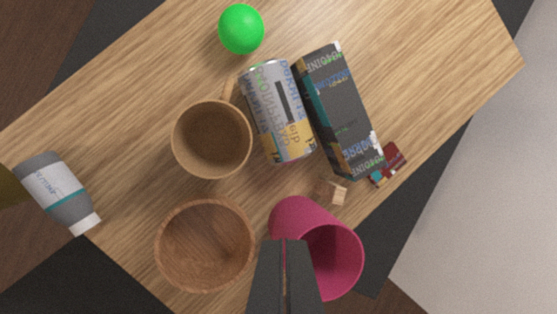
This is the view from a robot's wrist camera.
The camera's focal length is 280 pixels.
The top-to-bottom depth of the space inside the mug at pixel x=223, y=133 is 3.4 inches.
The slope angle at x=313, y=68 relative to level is 0°.
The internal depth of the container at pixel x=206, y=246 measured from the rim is 2.2 inches.
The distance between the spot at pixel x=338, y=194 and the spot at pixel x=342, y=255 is 3.0 inches.
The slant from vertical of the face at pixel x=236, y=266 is 3°.
